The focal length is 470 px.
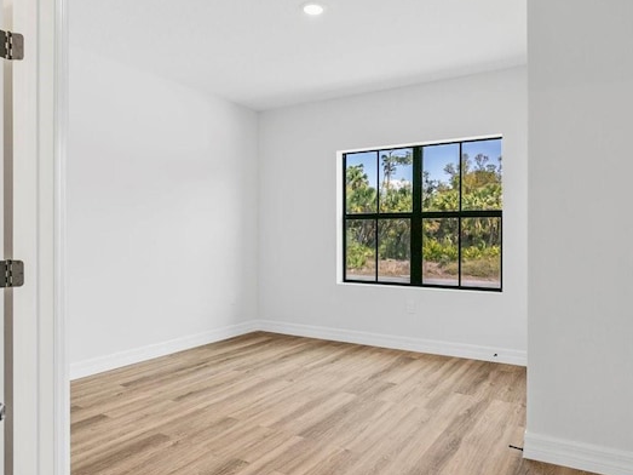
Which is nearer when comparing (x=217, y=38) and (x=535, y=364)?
(x=535, y=364)

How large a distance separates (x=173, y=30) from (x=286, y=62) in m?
0.97

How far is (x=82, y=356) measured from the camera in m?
3.70

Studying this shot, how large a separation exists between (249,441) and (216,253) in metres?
2.69

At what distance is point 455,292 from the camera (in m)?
4.33

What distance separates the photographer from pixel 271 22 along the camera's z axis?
322cm

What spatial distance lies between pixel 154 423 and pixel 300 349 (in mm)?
1995

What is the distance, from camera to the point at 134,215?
4132 millimetres

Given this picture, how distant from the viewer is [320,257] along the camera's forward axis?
16.7 ft

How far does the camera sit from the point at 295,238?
5.27 m

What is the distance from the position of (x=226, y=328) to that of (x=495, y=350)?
2727 millimetres

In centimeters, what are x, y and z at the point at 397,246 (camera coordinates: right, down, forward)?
(84, 9, 481)

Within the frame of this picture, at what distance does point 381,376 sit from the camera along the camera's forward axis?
3719 millimetres

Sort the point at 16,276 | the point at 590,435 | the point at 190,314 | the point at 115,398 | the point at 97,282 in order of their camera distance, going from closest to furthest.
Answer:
the point at 16,276, the point at 590,435, the point at 115,398, the point at 97,282, the point at 190,314

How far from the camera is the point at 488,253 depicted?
4.29 m

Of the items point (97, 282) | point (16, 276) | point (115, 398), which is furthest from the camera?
point (97, 282)

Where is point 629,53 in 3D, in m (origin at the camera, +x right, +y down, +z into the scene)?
(1.45, -0.85, 2.14)

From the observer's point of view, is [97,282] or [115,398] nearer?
[115,398]

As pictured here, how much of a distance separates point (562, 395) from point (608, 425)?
0.22 m

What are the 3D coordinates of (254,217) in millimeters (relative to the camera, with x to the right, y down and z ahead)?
(-725, -236, 5502)

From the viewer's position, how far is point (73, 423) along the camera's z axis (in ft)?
9.12

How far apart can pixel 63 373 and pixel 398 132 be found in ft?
12.2

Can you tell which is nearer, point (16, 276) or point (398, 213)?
point (16, 276)
